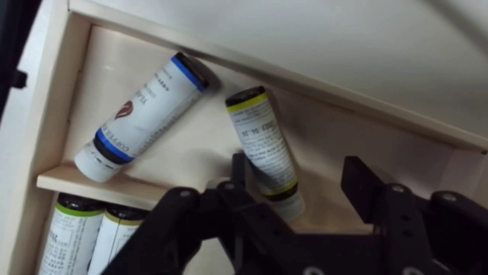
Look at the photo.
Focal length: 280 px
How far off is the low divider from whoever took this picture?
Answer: 14.4 centimeters
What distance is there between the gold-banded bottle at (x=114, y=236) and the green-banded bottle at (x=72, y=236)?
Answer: 2.0 centimeters
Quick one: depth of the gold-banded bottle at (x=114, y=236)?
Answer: 15.0 centimeters
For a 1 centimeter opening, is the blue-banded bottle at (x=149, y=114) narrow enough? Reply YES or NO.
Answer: NO
